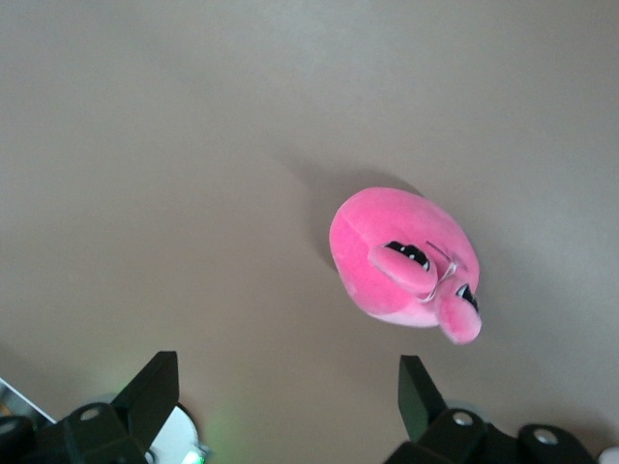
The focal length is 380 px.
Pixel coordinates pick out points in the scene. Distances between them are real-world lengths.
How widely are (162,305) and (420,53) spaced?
20.58 inches

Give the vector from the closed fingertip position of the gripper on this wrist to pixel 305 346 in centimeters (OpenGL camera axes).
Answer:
(-0.1, -10.8, -41.4)

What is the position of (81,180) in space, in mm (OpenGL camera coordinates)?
(-355, 86, -572)

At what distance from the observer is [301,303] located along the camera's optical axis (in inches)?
21.98

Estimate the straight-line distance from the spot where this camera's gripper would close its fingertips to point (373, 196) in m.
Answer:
0.29

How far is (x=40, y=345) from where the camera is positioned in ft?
2.25

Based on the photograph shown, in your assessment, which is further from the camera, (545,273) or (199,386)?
(199,386)

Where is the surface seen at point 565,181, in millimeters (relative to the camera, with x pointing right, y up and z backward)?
(303, 66, -445)

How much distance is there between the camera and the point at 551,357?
0.51m

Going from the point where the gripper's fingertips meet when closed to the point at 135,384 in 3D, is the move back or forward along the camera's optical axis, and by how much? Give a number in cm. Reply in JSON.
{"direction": "back", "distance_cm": 3.9}

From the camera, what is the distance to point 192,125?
0.51 m

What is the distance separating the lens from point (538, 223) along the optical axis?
1.524ft

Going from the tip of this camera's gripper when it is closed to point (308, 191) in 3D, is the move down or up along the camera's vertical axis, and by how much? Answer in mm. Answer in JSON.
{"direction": "up", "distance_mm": 122}

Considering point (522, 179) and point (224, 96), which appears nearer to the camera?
point (522, 179)

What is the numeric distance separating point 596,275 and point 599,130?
0.18 m

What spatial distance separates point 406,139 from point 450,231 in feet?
0.44

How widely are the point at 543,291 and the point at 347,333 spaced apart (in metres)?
0.27

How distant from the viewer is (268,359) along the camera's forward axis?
1.958 feet

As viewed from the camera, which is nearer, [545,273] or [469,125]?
[469,125]

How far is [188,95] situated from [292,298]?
1.049 ft

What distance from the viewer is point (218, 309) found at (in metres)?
0.59

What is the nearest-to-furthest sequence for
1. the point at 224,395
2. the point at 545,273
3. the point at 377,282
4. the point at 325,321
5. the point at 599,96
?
the point at 377,282 < the point at 599,96 < the point at 545,273 < the point at 325,321 < the point at 224,395

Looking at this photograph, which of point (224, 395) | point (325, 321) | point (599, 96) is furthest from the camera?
point (224, 395)

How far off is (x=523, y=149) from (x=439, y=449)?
1.457 ft

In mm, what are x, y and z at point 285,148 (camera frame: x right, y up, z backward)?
(-35, 117, -498)

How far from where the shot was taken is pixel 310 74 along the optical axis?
0.47 metres

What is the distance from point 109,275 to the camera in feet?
2.01
